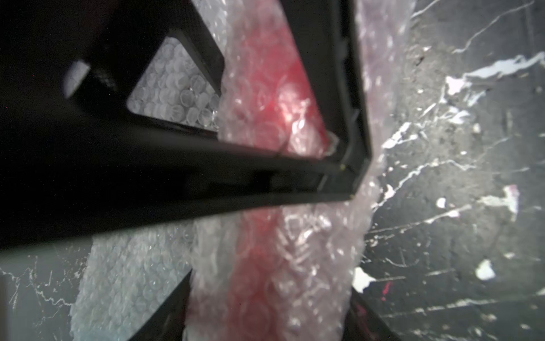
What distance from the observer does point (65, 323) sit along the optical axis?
184mm

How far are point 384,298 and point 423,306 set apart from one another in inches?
0.64

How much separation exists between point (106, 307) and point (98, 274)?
0.03m

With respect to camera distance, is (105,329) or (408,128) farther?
(105,329)

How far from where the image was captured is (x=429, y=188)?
0.296ft

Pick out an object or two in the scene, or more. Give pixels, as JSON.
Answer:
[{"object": "red-pink wine bottle", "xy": [265, 266]}]

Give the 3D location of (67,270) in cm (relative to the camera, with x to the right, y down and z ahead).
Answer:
(-19.0, 9.3, 18.2)

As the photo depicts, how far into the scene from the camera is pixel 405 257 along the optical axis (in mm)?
94

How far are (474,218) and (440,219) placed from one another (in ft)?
0.04

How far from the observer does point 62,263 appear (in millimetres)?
184

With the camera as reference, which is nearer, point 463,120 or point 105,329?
point 463,120

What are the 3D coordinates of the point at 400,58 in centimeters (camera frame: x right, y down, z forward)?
(6.4, -4.8, 9.1)

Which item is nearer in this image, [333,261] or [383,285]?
[333,261]

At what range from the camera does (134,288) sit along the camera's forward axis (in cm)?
15.3

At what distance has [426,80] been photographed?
0.09m

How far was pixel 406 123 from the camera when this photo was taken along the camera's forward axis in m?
0.09

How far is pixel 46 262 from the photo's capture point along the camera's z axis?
7.59 inches
